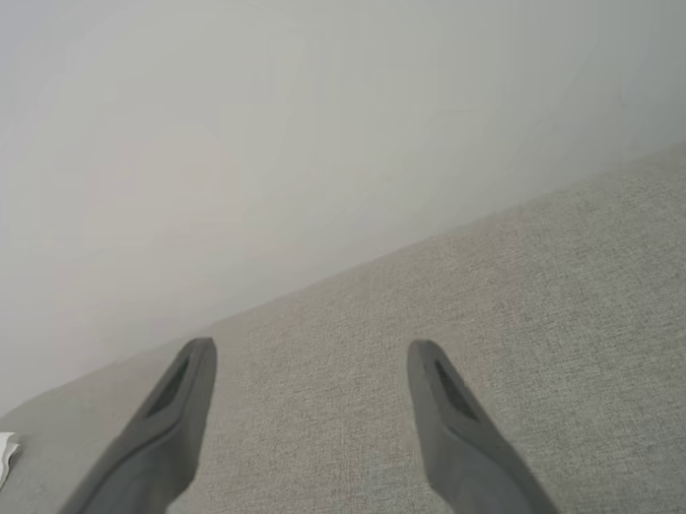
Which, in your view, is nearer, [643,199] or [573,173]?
[643,199]

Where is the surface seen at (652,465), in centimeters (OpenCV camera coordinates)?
(10.9, 7.4, 17.7)

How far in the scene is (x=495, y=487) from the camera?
7.5cm

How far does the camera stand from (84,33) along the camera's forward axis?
48.4 cm

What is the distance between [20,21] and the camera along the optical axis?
18.70 inches

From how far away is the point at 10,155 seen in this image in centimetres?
56.6

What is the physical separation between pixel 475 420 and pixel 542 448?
0.442 feet

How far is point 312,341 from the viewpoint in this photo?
337 mm

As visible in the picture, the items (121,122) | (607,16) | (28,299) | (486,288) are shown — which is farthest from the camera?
(28,299)

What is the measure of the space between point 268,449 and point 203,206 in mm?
385

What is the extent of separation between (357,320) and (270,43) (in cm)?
30.9

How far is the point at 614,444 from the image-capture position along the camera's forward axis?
0.617ft

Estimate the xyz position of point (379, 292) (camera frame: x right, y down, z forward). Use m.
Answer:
(0.025, 0.026, 0.348)

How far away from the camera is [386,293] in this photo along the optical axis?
34.2 centimetres

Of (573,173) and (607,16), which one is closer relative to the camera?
(607,16)

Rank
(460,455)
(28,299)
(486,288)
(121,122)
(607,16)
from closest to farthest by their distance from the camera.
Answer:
1. (460,455)
2. (486,288)
3. (607,16)
4. (121,122)
5. (28,299)

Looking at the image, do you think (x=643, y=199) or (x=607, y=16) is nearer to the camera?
(x=643, y=199)

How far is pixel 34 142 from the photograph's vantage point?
1.821ft

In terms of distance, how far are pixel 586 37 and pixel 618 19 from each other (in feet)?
0.094

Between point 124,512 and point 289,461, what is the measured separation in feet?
0.661

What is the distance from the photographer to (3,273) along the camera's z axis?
67.0 centimetres

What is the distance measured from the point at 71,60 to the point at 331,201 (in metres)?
0.321

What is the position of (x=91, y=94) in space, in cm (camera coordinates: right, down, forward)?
(-27.8, -18.0, 51.9)
